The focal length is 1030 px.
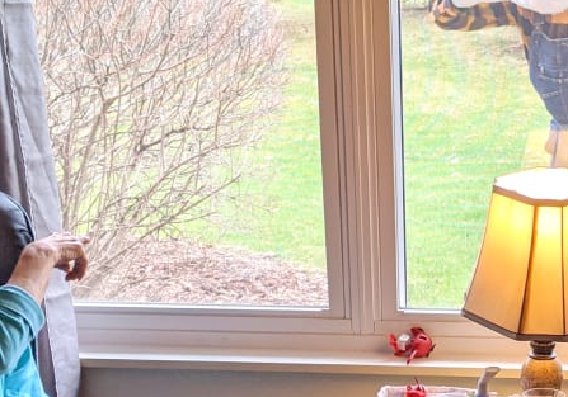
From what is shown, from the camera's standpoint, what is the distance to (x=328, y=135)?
94.9 inches

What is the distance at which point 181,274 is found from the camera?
102 inches

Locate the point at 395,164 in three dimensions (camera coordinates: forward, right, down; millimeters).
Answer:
(2380, 259, -80)

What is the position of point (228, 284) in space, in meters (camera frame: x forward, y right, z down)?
(2.58, -0.14, 0.22)

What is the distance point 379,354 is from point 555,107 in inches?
28.0

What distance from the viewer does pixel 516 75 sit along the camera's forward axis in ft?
7.50

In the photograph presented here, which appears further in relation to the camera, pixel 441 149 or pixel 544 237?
pixel 441 149

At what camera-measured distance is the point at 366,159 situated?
2380 mm

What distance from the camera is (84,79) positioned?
8.41 ft

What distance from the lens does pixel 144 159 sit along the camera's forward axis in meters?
2.56

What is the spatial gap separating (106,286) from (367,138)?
0.78 m

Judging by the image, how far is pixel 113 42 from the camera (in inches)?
99.6

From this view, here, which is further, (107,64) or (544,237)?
(107,64)

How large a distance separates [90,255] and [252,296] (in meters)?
0.42

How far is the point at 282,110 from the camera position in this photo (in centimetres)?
245

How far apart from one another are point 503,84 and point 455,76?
4.4 inches

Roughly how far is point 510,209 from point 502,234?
0.16ft

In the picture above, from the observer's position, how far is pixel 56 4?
255 cm

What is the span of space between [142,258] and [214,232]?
200mm

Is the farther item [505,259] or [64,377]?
[64,377]

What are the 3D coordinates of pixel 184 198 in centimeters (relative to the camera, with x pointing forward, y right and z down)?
(255, -24, 0)
